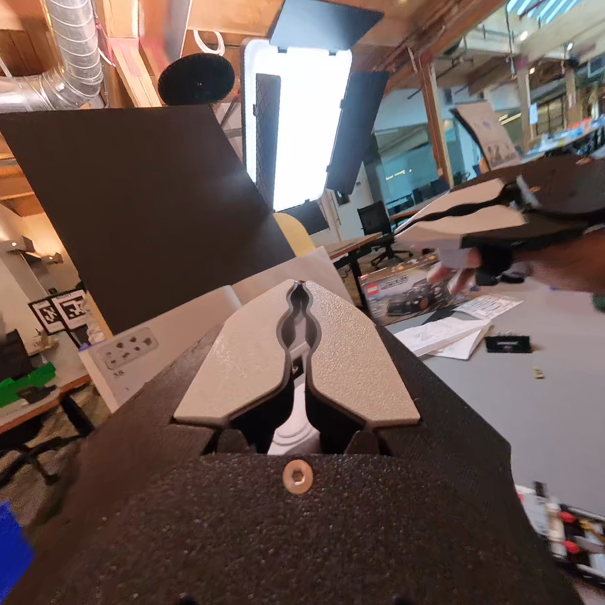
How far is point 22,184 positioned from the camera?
4432 millimetres

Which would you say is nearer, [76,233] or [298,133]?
[76,233]

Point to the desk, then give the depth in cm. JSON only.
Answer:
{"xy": [510, 402], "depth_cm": 36.2}

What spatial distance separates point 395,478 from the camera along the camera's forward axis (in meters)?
0.049

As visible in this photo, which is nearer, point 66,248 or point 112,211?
point 66,248

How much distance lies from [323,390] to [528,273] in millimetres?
267

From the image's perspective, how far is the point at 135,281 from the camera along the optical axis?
1.073ft

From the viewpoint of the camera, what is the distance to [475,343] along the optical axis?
0.493 metres

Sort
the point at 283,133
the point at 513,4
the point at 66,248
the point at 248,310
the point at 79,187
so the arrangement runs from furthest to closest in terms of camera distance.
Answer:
the point at 513,4 > the point at 283,133 > the point at 79,187 > the point at 66,248 > the point at 248,310

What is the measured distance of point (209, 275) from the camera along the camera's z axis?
1.207 feet

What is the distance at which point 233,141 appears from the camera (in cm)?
379.5

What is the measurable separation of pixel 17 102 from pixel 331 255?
9.148 ft

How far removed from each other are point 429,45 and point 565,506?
237.64 inches

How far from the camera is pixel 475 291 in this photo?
71.1 centimetres

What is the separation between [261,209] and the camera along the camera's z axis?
440 millimetres

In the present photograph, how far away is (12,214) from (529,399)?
22.473ft

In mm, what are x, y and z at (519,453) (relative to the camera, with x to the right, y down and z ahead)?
(255, 177, 298)

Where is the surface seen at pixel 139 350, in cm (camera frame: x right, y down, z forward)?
(-19.3, 5.7, 30.1)

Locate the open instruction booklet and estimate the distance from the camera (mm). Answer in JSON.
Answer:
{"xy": [157, 347], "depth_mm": 309}
